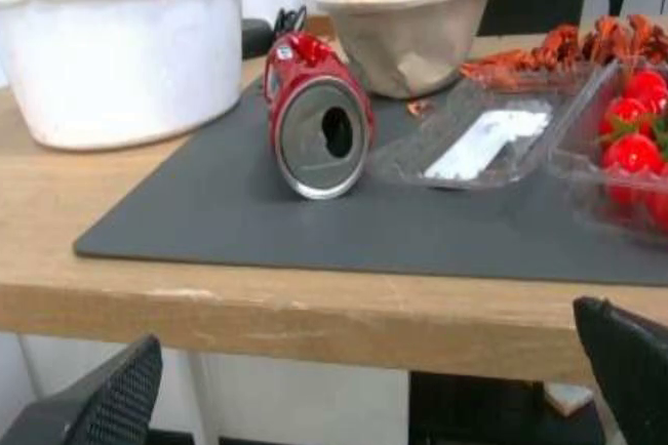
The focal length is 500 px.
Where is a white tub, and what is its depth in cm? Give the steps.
Position in the image: (118, 48)
Edge pixels: (6, 75), (241, 43)
Size in pixels = √((241 - 6)² + (75 - 43)²) = 237 px
Actual size ≈ 18.8 cm
Distance from the camera = focal length · actual size / size in pixels = 500 · 18.8 / 237 = 39.7 cm
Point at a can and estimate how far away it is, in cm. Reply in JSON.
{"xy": [318, 120], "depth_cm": 27.9}
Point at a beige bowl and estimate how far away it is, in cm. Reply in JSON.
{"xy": [410, 25], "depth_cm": 39.5}
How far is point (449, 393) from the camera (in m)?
1.25
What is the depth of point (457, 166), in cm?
30.2
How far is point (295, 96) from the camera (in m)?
0.27
